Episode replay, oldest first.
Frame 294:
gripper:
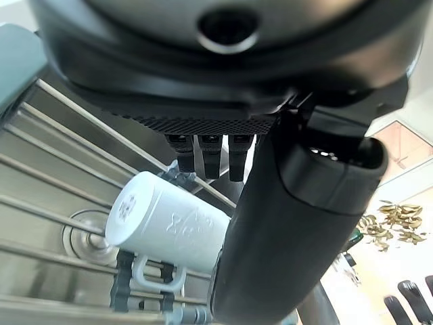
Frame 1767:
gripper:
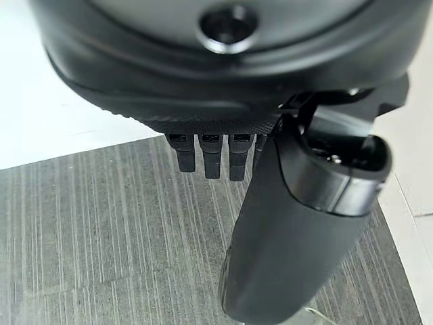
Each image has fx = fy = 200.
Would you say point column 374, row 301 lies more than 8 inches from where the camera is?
yes
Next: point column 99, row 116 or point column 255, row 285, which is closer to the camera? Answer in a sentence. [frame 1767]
It looks like point column 255, row 285 is nearer.
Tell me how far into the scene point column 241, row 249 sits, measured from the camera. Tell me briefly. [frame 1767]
Maybe 2.8 inches.
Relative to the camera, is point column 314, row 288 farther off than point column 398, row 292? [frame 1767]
no
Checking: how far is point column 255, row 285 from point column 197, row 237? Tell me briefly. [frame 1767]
Somewhere around 20.9 inches.
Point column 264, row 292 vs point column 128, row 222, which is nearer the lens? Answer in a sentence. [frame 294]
That would be point column 264, row 292.
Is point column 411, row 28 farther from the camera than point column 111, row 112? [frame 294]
no
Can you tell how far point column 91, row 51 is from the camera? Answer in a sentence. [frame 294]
It's roughly 1.8 inches from the lens.
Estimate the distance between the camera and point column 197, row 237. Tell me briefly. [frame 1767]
Close to 22.5 inches.
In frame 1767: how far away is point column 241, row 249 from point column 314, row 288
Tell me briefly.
Estimated: 1.0 inches.
